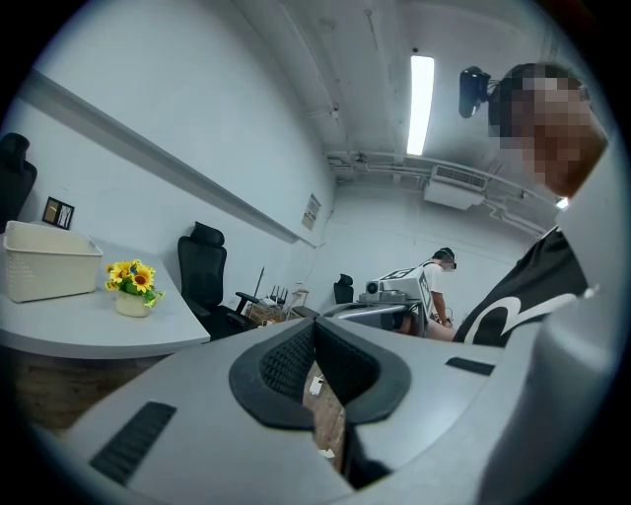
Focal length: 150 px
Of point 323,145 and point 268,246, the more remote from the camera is point 323,145.
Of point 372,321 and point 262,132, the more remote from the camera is point 262,132.
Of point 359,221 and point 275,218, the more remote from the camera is point 359,221.
